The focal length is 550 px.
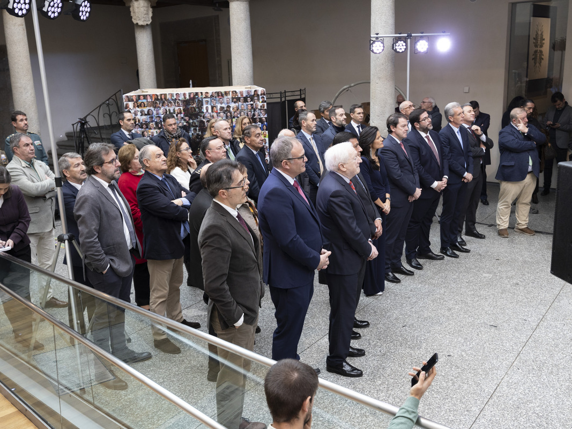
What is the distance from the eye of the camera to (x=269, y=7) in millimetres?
13957

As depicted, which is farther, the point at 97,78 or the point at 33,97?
the point at 97,78

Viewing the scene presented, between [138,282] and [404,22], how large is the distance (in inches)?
356

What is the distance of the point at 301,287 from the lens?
3.67m

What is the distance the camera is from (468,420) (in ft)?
11.1

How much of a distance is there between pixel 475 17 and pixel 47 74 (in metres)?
10.2

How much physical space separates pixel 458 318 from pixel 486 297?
0.58 meters

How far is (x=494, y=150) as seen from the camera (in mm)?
10786

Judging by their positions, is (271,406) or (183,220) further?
(183,220)

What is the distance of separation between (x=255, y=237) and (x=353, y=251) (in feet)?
2.88

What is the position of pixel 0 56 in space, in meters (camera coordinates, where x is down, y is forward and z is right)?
(-3.78, 13.00, -6.84)

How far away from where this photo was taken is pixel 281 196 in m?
3.54

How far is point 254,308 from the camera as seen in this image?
128 inches

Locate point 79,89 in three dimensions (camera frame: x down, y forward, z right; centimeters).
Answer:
(-338, 1468, -557)

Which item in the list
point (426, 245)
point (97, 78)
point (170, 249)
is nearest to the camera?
point (170, 249)

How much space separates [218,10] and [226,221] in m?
12.9

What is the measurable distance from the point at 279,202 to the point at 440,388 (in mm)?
1689

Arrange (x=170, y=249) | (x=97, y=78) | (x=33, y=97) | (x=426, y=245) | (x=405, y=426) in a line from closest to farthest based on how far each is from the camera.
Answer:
(x=405, y=426) → (x=170, y=249) → (x=426, y=245) → (x=33, y=97) → (x=97, y=78)

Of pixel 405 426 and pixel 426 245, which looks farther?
pixel 426 245

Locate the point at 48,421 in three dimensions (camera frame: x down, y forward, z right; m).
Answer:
(1.41, 3.70, -1.62)

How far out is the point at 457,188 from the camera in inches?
258

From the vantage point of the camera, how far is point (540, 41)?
1007cm

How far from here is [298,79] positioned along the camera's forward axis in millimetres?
13810
